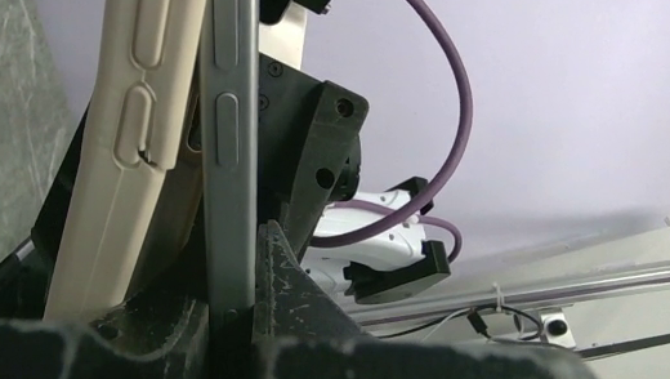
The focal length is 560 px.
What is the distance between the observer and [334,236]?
0.426m

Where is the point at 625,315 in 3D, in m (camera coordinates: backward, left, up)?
(-1.028, -0.494, -0.214)

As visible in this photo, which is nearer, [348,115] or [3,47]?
[348,115]

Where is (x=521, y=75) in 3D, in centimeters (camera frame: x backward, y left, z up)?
(-82.7, -26.4, 16.5)

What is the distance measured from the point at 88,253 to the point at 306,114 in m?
0.148

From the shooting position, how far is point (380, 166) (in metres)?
0.838

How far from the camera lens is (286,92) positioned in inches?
8.86

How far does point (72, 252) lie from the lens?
8.3 centimetres

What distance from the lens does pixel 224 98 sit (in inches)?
3.23

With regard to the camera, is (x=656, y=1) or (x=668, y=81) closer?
(x=656, y=1)

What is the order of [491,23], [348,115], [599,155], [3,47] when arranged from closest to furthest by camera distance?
[348,115]
[3,47]
[491,23]
[599,155]

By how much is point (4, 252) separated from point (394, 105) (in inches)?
20.99

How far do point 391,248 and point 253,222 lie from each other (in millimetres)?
392

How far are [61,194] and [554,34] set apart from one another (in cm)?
77.1

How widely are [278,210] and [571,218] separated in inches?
33.15

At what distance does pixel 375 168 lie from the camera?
0.838 m

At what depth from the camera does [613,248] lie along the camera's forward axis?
97.8cm

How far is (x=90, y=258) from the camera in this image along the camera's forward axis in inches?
3.30

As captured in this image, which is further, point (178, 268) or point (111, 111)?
point (178, 268)

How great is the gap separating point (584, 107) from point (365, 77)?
0.338 metres

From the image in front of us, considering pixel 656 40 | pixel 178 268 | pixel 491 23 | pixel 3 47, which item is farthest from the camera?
pixel 656 40

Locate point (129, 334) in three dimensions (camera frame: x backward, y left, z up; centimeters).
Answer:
(-7.4, 2.8, -2.0)

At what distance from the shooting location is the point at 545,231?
3.092ft
